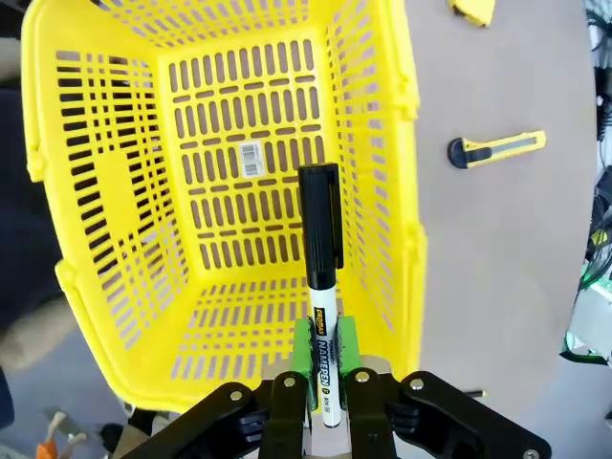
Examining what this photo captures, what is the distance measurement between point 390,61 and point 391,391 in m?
0.166

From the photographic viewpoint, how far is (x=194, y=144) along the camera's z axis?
371mm

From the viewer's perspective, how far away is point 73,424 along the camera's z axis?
184.9 cm

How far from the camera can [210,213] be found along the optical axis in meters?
0.391

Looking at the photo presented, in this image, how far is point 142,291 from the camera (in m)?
0.303

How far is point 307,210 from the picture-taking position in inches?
4.99

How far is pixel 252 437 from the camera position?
0.313 ft

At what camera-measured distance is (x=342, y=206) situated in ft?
1.261

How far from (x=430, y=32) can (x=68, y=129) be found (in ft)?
1.232

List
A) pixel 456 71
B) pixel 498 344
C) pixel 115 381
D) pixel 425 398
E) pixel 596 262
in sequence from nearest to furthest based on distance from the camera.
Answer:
pixel 425 398
pixel 115 381
pixel 456 71
pixel 498 344
pixel 596 262

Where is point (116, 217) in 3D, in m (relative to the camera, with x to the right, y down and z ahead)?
(-0.165, -0.012, 0.273)

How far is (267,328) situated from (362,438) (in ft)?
0.870

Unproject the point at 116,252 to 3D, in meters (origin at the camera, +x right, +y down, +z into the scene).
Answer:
(-0.163, 0.019, 0.271)

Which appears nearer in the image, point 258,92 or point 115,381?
point 115,381

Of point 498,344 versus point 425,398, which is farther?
point 498,344

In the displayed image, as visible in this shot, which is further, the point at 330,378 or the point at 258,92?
the point at 258,92

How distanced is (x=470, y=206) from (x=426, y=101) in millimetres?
139

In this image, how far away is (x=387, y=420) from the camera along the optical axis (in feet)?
0.263

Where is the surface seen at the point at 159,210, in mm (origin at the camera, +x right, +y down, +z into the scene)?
(-153, -22, 344)

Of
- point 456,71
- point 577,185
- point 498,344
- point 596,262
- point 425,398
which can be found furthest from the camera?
point 596,262

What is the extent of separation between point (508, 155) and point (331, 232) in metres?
0.346

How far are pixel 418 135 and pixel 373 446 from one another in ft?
1.170

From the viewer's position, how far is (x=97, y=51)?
0.233 m
